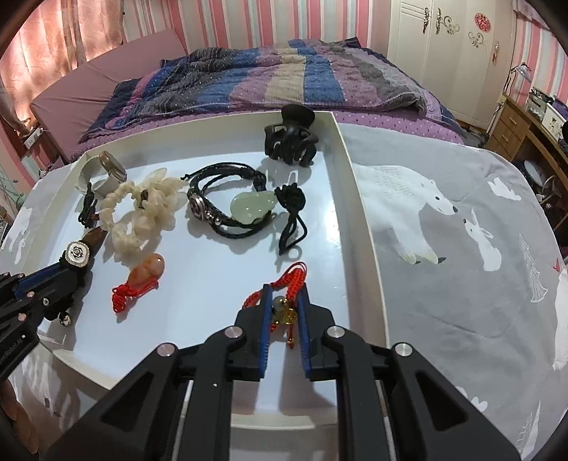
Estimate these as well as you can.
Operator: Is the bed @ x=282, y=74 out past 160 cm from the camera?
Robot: no
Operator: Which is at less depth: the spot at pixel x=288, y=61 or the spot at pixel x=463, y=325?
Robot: spot at pixel x=463, y=325
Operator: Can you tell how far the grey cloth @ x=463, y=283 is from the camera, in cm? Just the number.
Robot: 12.4
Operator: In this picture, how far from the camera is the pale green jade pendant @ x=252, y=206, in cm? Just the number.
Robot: 15.1
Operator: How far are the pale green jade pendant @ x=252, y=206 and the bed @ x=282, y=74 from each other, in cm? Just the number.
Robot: 113.3
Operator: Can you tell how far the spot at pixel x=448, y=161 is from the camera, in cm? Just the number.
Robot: 20.2
